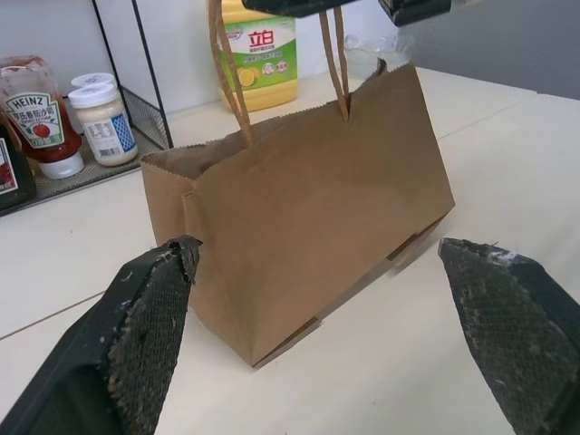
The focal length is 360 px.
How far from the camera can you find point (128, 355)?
6.1cm

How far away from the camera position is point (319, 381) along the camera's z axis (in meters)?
0.23

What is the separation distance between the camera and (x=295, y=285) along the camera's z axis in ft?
0.78

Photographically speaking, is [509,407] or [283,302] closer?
[509,407]

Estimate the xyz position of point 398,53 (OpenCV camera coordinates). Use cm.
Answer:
(23.1, -35.6, 76.0)

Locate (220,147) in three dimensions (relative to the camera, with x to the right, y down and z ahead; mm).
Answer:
(-38, -40, 197)

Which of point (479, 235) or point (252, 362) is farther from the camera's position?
point (479, 235)

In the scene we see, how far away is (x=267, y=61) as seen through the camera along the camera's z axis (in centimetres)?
61.1

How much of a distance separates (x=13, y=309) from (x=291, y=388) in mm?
250

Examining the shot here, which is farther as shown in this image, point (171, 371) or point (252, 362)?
point (252, 362)

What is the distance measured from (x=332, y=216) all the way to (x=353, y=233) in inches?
1.06

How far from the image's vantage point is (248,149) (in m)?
0.19

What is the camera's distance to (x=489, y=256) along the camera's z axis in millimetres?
77

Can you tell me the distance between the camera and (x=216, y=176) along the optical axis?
0.602 ft

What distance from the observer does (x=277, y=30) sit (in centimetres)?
59.5

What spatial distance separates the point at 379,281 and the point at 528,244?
0.474ft

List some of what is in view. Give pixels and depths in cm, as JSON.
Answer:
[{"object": "bag", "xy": [309, 209], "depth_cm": 22.6}]

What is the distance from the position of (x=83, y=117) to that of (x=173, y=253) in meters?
0.46
